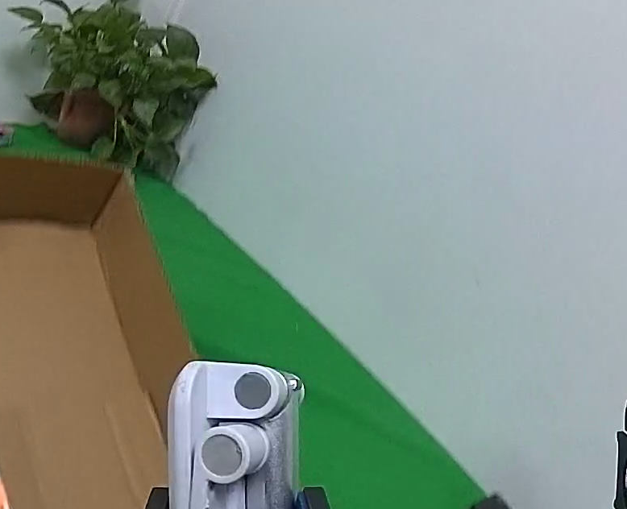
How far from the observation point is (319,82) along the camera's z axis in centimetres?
81.0

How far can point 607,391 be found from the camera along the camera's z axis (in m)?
0.519

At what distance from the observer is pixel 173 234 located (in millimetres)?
796

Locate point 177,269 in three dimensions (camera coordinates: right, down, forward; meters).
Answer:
(-0.192, 0.018, 0.690)

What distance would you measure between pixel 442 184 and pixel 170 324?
465 millimetres

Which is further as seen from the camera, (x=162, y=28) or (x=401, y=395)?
(x=162, y=28)

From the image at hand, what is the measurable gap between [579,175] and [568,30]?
206 mm

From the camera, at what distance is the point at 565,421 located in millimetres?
547

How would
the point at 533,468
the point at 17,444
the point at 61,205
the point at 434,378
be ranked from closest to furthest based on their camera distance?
the point at 17,444 → the point at 61,205 → the point at 533,468 → the point at 434,378

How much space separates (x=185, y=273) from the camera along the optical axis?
69.1 centimetres

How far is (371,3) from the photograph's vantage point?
29.46 inches

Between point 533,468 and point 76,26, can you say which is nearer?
point 533,468

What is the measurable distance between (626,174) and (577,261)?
0.131 m

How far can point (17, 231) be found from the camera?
348 millimetres

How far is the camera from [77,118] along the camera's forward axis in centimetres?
93.6

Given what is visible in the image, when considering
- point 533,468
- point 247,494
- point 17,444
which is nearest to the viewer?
point 247,494

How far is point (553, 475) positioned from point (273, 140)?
2.258 feet

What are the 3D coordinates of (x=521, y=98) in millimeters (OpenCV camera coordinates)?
(278, -220, 605)

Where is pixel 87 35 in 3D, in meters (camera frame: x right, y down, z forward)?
(-0.427, -0.471, 0.868)

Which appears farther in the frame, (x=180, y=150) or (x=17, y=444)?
(x=180, y=150)

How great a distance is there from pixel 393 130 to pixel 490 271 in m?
0.250

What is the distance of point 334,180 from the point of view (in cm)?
78.4
